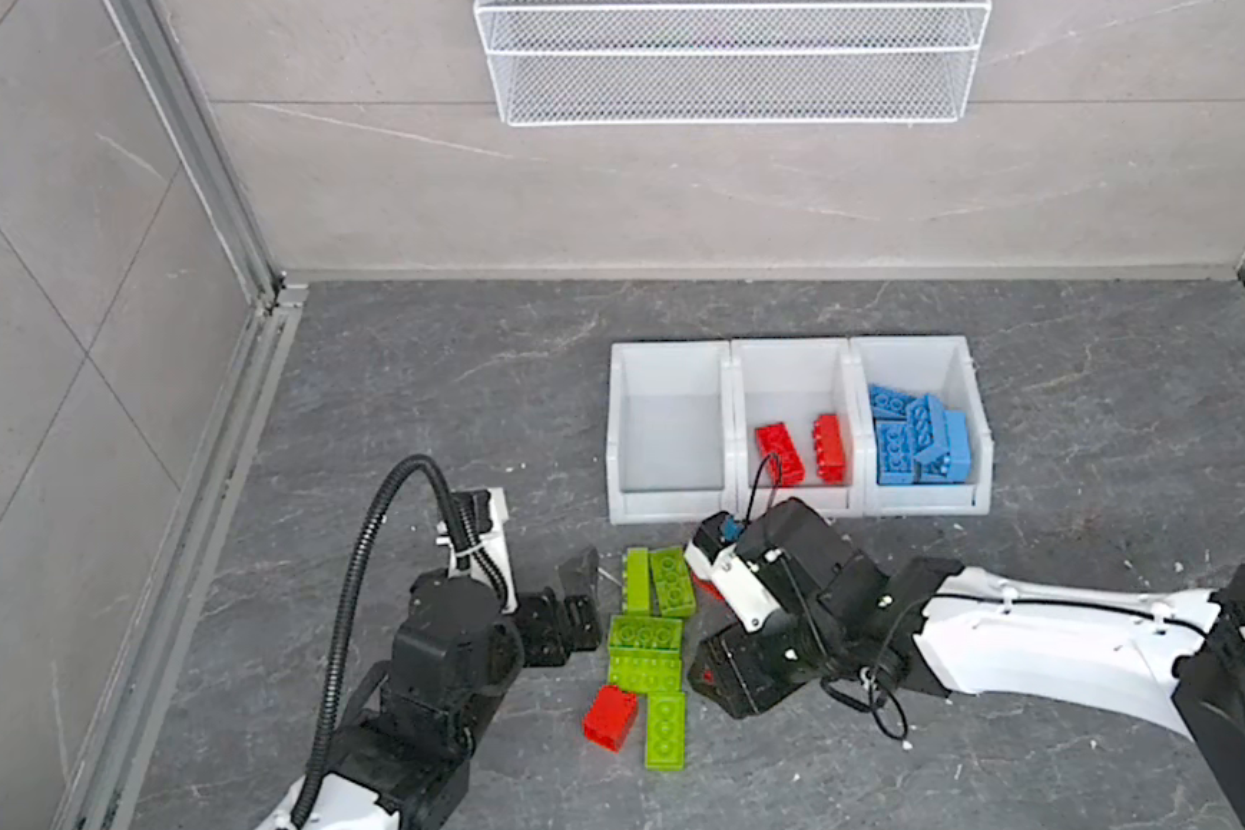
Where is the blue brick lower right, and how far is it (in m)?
(914, 437), 1.022 m
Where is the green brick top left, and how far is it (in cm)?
(636, 564), 95.6 cm
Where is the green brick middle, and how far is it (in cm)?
(625, 634), 92.7 cm
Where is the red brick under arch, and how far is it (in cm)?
(830, 433), 105.4 cm
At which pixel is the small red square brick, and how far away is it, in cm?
(611, 710), 88.9 cm
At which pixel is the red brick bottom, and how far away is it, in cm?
(784, 460), 104.9 cm
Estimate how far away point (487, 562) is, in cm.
72.8
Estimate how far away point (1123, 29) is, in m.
1.028
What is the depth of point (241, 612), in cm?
96.7
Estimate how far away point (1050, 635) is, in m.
0.569
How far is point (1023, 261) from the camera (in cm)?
126.7
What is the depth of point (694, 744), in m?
0.883
